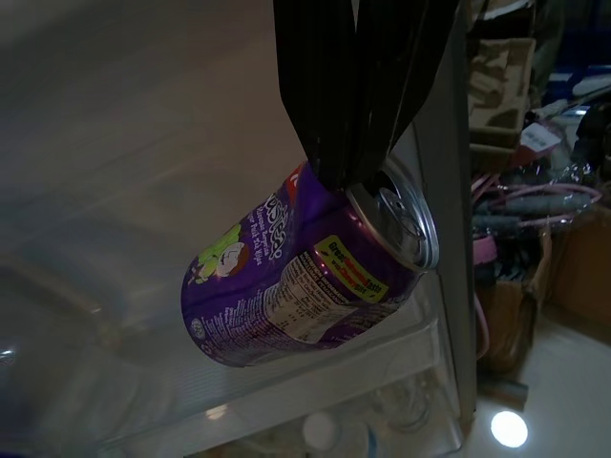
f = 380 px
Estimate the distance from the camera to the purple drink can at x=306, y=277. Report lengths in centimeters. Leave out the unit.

11.0

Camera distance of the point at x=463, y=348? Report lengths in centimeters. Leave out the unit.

35.6

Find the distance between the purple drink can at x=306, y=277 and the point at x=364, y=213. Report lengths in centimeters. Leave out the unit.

2.6

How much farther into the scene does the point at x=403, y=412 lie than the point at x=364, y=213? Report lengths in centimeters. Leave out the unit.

24.5

